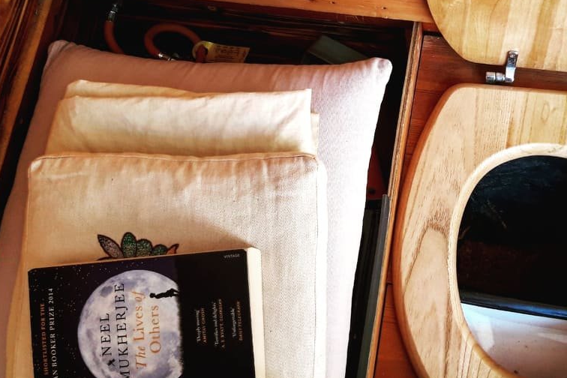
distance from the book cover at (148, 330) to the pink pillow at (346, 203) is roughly 217 millimeters
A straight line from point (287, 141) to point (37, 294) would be 257 millimeters long.
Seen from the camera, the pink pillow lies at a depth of 716 millimeters.
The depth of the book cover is 633 millimeters.
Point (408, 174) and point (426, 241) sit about 82 millimeters from each other.
